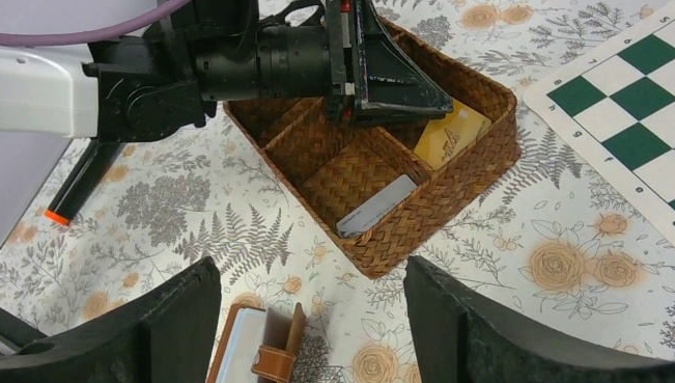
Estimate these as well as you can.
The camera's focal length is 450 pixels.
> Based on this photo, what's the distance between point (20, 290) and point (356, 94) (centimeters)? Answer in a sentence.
The direct distance between point (20, 290) and point (356, 94) works out to 55.5cm.
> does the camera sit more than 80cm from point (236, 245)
No
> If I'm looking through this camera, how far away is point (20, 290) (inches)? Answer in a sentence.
The depth of point (20, 290) is 23.1in.
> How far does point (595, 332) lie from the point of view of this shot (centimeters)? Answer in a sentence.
Looking through the camera, point (595, 332) is about 33.7cm away.
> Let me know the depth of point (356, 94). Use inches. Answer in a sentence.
Looking through the camera, point (356, 94) is about 13.5in away.
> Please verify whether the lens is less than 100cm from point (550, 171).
Yes
